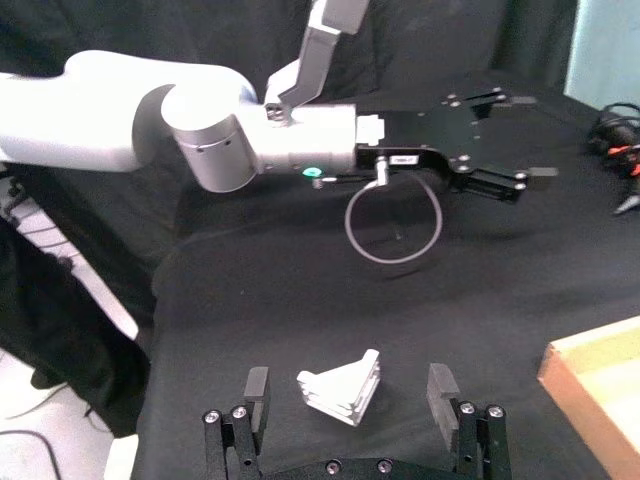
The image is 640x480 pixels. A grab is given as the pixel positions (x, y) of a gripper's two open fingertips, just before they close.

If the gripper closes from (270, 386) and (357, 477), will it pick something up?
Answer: No

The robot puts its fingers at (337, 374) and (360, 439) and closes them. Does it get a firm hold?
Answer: Yes

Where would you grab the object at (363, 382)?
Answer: [[292, 424], [400, 374]]

